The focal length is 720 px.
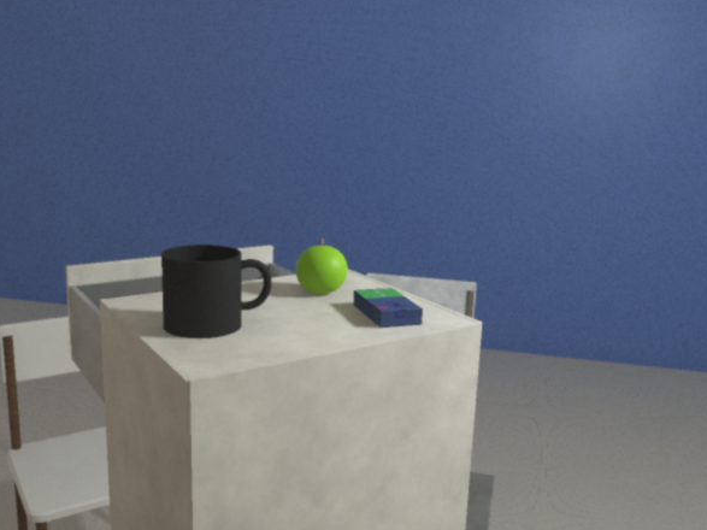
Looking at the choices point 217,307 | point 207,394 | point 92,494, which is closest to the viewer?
point 207,394

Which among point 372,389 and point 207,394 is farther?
point 372,389

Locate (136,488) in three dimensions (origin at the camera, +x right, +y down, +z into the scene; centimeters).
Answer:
(-25.8, 26.6, 84.4)

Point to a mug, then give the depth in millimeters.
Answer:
[206, 290], 764 millimeters

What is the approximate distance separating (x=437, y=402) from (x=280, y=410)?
0.708ft

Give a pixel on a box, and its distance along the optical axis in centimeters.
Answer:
[388,307], 84.4 centimeters

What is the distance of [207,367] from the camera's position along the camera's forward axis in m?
0.696

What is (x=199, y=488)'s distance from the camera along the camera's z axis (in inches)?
27.27

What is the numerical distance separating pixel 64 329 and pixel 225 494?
1.616 meters

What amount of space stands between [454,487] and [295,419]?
0.273m

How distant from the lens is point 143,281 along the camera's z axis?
1147mm

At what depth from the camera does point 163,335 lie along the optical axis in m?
0.780

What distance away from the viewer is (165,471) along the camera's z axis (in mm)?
743

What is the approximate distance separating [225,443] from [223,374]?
0.239ft

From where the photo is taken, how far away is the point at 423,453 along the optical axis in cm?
85.9

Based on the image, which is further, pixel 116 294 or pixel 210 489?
pixel 116 294

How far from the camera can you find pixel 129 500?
87.8 centimetres

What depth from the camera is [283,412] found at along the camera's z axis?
2.396ft

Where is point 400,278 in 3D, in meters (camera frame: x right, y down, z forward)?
(0.180, 0.053, 2.776)
